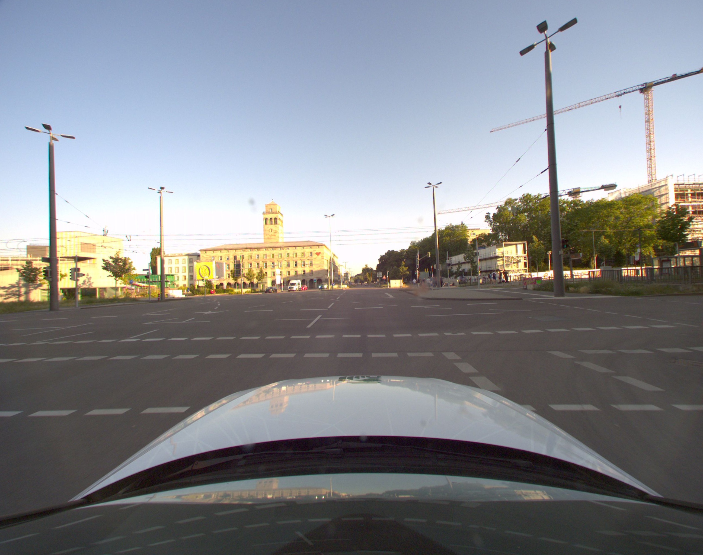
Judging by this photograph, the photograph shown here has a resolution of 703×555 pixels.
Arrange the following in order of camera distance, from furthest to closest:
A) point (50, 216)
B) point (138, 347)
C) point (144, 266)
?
point (144, 266) > point (50, 216) > point (138, 347)

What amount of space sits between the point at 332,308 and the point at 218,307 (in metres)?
8.60

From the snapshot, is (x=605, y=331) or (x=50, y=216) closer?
(x=605, y=331)

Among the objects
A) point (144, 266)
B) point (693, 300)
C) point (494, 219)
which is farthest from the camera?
point (494, 219)

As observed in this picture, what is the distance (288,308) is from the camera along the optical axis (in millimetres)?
14748

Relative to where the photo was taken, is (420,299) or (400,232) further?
(400,232)

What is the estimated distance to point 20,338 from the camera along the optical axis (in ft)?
28.8

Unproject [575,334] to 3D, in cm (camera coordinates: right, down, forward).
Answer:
(545, 143, 654)

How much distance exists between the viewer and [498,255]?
5789 cm

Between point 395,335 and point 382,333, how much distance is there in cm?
50

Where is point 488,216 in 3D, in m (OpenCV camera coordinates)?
(37.49, -16.72, 74.70)

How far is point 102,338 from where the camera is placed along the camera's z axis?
315 inches

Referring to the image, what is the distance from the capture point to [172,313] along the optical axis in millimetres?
14748

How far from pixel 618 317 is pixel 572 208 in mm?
76103

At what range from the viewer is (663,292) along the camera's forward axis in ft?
46.2

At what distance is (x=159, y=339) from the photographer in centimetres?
750

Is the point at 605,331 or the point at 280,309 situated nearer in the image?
the point at 605,331

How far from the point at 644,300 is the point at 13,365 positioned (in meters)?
21.1

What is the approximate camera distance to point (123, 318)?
1368 cm

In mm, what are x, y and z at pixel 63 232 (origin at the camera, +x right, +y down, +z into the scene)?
(-56664, -8207, 50882)

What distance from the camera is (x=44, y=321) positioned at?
45.6 ft

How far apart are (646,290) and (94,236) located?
265 ft

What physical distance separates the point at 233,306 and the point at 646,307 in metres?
20.8
